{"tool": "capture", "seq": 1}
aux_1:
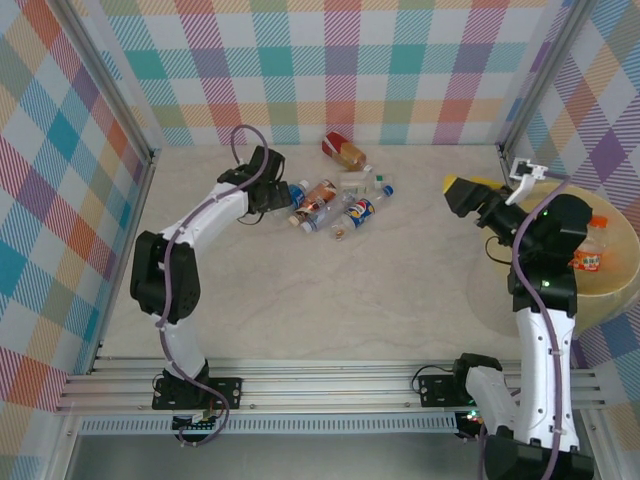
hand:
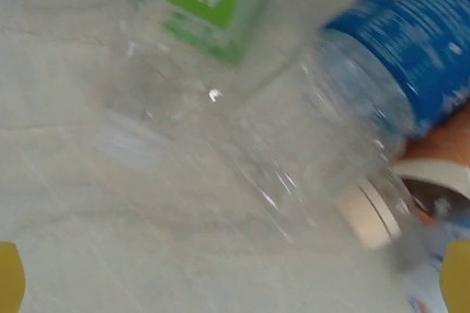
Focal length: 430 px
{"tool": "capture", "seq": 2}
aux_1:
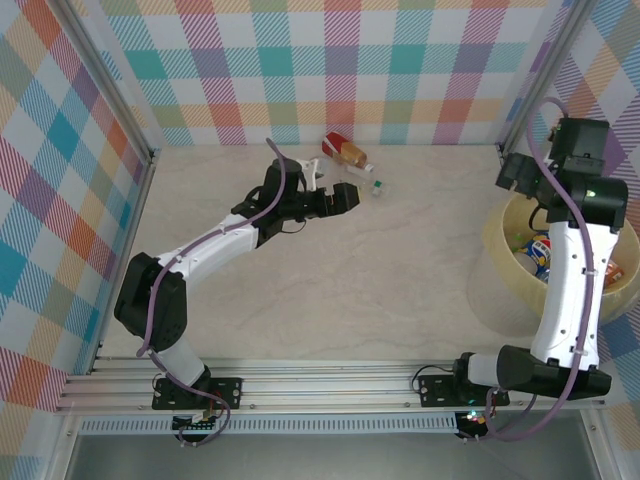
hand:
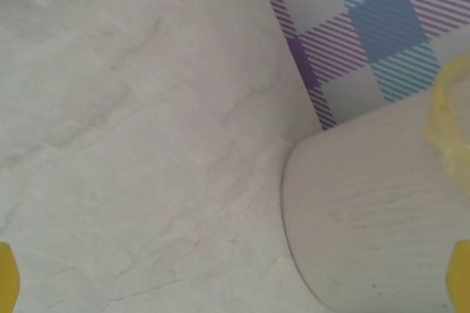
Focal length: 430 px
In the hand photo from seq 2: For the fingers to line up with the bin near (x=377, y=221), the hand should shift 14.1 centimeters right.
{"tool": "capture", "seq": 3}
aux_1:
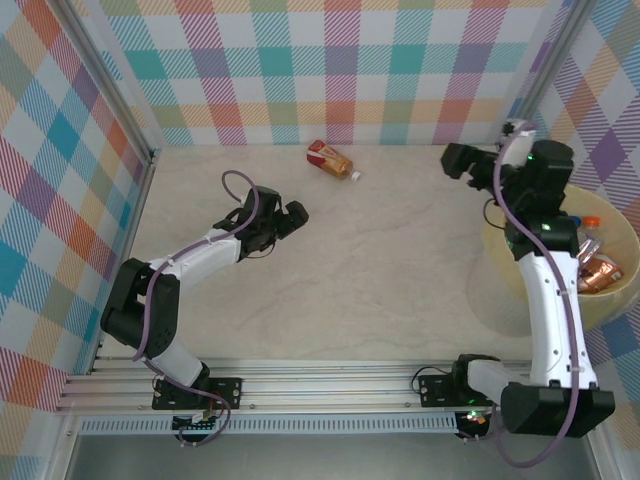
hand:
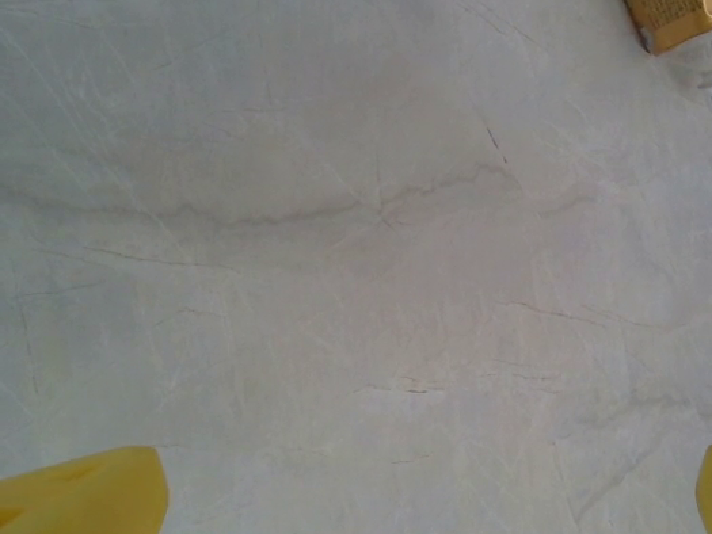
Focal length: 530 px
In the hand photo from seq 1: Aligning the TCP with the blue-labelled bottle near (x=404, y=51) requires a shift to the right.
